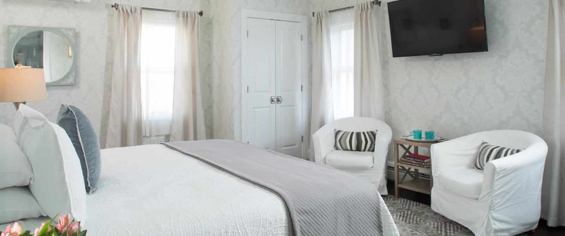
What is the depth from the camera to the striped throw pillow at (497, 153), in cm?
304.7
